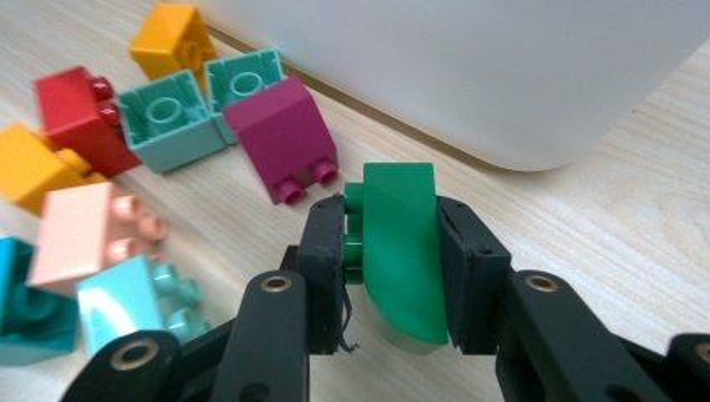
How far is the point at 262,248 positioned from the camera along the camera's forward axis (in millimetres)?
140

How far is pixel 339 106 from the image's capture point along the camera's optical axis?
0.172 metres

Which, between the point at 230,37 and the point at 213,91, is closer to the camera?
the point at 213,91

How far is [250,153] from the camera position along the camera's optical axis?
0.432 ft

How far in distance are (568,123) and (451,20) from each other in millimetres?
50

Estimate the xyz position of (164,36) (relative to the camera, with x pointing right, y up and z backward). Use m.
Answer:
(-0.080, 0.069, -0.152)

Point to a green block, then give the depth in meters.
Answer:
(402, 252), 0.090 meters

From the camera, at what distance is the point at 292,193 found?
144 millimetres

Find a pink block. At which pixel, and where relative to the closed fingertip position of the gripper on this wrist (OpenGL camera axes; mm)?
(82, 230), offset (-91, -2, 3)

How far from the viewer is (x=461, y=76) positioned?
0.118 meters

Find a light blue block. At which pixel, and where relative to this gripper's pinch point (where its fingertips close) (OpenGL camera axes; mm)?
[133, 305], offset (-69, -22, 13)

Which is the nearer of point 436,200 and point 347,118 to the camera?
point 436,200

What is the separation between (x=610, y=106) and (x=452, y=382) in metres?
0.099

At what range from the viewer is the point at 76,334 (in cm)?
12.5

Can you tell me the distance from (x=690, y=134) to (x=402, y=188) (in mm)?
153

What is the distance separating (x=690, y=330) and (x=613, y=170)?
6.5 cm

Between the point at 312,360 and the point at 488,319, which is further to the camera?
the point at 312,360

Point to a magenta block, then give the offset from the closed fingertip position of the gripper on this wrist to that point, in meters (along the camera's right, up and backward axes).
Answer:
(280, 139), offset (-0.036, 0.029, -0.022)

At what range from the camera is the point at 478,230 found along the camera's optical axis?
81 millimetres

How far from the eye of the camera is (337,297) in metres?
0.076

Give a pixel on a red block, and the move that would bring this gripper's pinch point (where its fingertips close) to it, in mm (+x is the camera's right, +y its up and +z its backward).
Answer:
[71,114], offset (-112, 38, -20)

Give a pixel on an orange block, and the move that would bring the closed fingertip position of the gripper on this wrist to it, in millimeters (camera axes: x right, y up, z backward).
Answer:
[171, 39], offset (-85, 74, -38)

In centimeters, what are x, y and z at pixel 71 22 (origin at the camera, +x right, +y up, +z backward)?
(-16.1, 10.1, -20.6)
